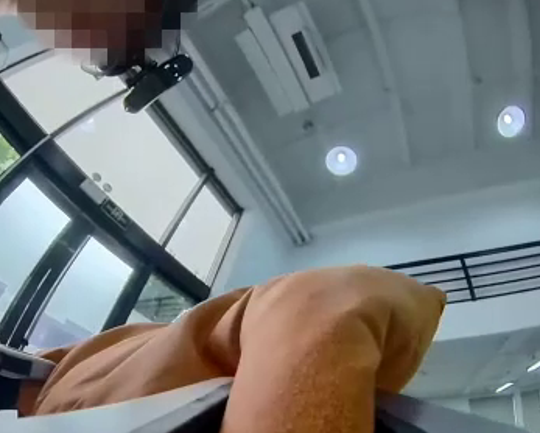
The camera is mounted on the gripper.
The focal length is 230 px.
What's the z-distance of the spot at pixel x=364, y=92 from the camera?
(a) 7.24 m
(b) 2.20 m
(c) 13.13 m
(d) 3.99 m
(d)
Which would the camera see as farther away: the spot at pixel x=445, y=128 or the spot at pixel x=157, y=159?
(a) the spot at pixel x=157, y=159
(b) the spot at pixel x=445, y=128
(b)
how far away is the spot at pixel x=308, y=130 from the camera in this shot
(a) 4.40 m
(b) 2.68 m
(a)
From this vantage point, how far off is the spot at pixel x=346, y=105?
(a) 4.22 m
(b) 8.54 m
(a)
Where along the depth axis is the spot at pixel x=279, y=260, counting from the camera?
(a) 4.47 m
(b) 2.55 m
(a)
How far back from the lens is the spot at pixel x=204, y=120?
(a) 1.33 m
(b) 5.86 m
(c) 3.58 m
(d) 2.18 m
(c)
Distance from the spot at pixel x=157, y=159 to the spot at pixel x=364, y=92?
(a) 2.05 m
(b) 1.16 m
(c) 3.63 m
(d) 0.65 m
(c)
